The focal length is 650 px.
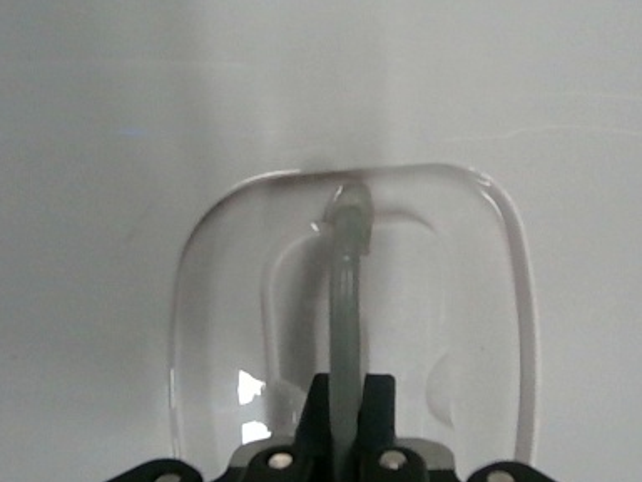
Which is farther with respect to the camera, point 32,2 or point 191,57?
point 191,57

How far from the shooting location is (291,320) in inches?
7.82

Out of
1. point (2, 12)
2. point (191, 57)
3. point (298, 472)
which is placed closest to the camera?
point (298, 472)

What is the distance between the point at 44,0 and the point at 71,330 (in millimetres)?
87

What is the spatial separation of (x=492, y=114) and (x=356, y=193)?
5.9 centimetres

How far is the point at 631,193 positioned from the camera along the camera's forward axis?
0.766 feet

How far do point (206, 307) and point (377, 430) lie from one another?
7.8 centimetres

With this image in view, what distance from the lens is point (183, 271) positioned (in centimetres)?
19.5

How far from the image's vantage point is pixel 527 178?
224 mm

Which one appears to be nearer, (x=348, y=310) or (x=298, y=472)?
(x=298, y=472)

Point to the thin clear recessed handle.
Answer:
[350, 283]

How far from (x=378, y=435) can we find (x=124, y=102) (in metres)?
0.111

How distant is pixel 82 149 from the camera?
178 millimetres

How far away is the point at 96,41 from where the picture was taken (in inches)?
6.80

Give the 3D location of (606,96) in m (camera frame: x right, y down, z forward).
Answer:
(0.103, -0.052, 0.221)

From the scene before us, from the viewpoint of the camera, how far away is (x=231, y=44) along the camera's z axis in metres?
0.189

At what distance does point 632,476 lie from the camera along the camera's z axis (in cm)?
27.5

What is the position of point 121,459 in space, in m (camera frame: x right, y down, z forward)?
(-0.056, 0.062, 0.197)
